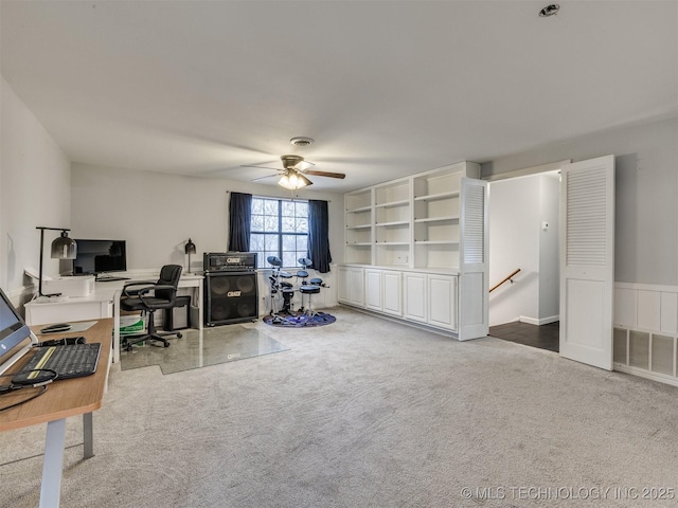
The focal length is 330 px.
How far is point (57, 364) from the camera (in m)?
1.255
